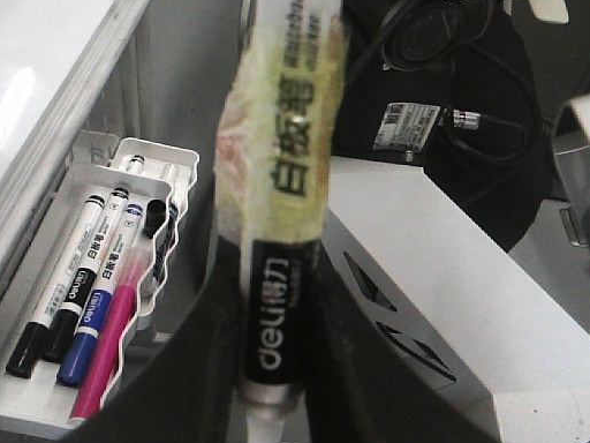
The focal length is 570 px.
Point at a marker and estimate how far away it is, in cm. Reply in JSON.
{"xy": [28, 348], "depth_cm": 37.5}
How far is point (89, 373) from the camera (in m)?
0.37
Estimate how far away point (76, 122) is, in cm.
30.0
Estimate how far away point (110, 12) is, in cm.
36.9
